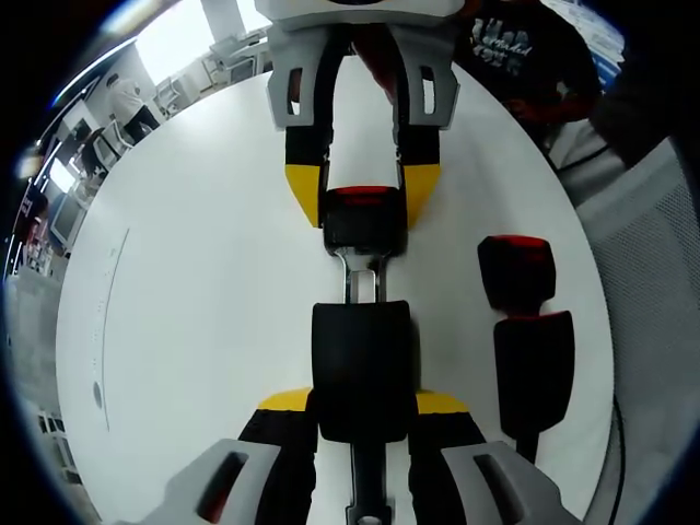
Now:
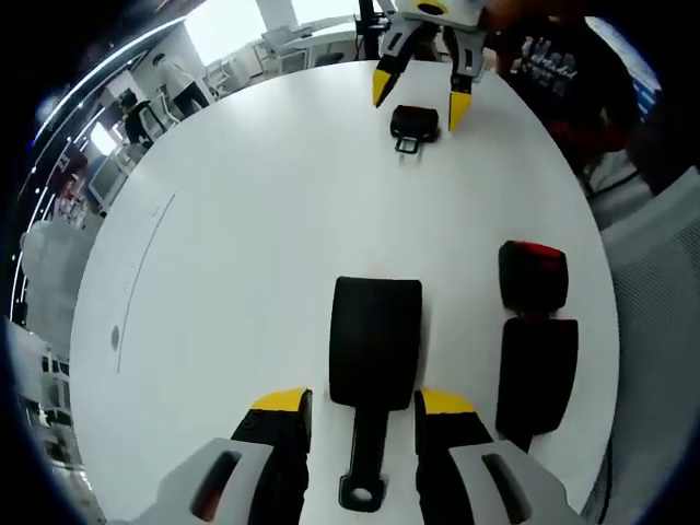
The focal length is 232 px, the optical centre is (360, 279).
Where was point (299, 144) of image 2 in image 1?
[251, 159]
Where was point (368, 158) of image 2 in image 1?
hidden
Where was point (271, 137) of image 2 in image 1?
[222, 154]
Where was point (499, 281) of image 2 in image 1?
[482, 280]
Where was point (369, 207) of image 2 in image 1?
hidden
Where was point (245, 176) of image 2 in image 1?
[199, 201]
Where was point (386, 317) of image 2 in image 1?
[373, 344]
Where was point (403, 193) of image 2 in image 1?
hidden
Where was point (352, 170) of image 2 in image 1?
hidden
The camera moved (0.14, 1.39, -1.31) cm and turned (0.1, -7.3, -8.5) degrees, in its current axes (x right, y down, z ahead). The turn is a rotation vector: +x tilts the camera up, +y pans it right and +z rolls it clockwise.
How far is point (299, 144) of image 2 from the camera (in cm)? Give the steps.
Same point in image 1: (251, 159)
Lens distortion: too large to triangulate
Depth ~ 24.8 cm
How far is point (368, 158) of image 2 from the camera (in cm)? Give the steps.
Same point in image 1: hidden, so can't triangulate
Depth ~ 21.7 cm
